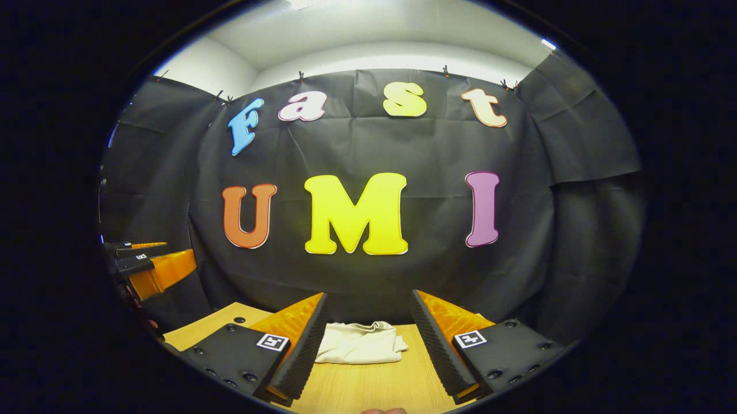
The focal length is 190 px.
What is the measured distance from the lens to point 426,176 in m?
0.623

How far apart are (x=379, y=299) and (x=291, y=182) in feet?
1.942

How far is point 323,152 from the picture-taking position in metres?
0.659

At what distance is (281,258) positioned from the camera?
627mm

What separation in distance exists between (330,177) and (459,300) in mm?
720

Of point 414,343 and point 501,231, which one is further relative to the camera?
point 501,231

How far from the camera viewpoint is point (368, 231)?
61.7 centimetres

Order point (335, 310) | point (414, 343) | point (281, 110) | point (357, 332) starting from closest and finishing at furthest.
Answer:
point (414, 343) < point (357, 332) < point (335, 310) < point (281, 110)

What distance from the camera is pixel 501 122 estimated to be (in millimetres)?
618

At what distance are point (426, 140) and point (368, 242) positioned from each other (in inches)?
19.54

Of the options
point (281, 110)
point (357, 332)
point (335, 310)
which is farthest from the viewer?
point (281, 110)

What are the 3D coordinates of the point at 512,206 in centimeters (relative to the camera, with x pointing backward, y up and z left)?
(-57.4, 2.6, -57.0)

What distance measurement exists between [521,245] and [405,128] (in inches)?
28.39

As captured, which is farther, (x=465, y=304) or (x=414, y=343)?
(x=465, y=304)

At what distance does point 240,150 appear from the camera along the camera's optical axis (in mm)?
684

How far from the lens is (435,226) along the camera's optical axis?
597 mm

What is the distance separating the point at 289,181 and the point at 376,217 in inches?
14.43

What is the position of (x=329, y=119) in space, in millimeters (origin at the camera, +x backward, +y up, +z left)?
(-672, 441, 169)

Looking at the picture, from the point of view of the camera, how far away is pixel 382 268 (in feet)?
1.961

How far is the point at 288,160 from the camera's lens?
26.01 inches

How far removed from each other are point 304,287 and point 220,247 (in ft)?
1.578

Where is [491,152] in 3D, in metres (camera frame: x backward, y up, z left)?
(-0.606, 0.281, -0.505)

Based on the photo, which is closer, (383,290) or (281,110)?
(383,290)
